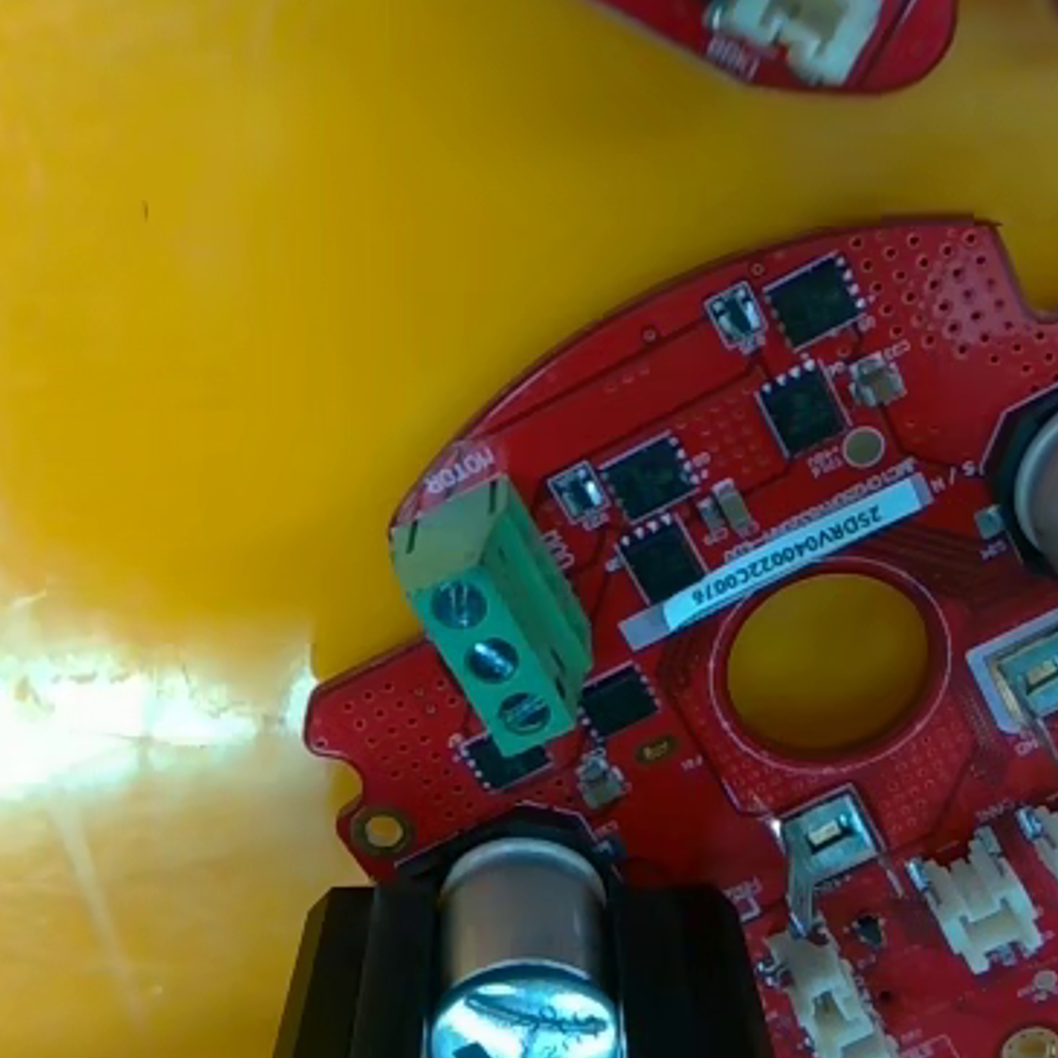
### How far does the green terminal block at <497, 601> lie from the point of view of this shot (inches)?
3.4 in

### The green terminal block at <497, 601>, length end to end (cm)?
2.0 cm

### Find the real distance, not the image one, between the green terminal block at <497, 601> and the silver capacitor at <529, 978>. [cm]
3.1 cm

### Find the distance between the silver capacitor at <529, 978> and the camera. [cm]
9.0 cm

